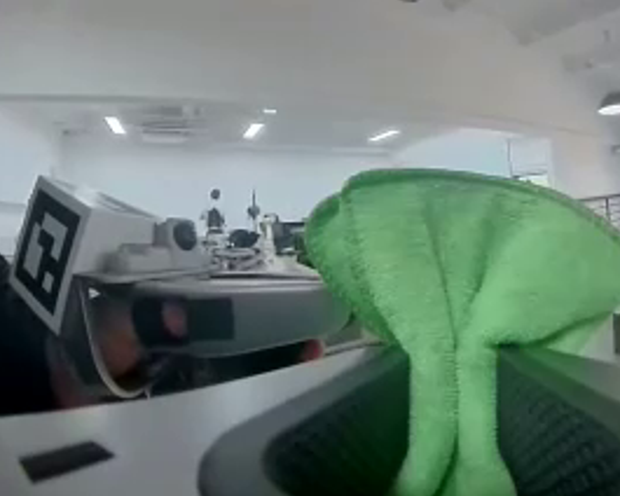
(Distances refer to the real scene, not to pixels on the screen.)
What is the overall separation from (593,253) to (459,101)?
4040mm

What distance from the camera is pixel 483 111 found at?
353.8 centimetres

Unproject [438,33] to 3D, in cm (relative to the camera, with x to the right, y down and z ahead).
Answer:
(128.3, -236.7, 327.0)

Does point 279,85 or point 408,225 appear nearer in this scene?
point 408,225

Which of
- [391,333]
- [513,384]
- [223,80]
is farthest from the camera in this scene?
[223,80]

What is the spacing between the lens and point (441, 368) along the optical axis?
0.100 m

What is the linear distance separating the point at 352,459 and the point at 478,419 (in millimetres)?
40

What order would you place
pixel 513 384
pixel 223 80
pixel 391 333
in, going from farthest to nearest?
pixel 223 80 → pixel 391 333 → pixel 513 384

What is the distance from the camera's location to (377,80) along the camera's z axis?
324.1 cm

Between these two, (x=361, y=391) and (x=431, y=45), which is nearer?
(x=361, y=391)

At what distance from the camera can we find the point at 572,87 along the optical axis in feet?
12.468

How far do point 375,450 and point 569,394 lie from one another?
53 millimetres

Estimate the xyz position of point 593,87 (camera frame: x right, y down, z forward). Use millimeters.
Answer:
(4246, -2435, 3865)

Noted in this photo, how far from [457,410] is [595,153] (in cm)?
655.8

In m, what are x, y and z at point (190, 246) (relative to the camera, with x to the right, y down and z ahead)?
(-0.073, 0.000, 0.231)

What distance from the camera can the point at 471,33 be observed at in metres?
3.342

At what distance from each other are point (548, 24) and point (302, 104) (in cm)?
324.6

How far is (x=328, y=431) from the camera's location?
0.080m

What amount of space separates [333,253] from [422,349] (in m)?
0.040

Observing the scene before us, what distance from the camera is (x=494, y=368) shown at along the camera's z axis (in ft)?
0.305

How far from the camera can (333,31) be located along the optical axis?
3082 millimetres

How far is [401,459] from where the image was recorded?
103mm
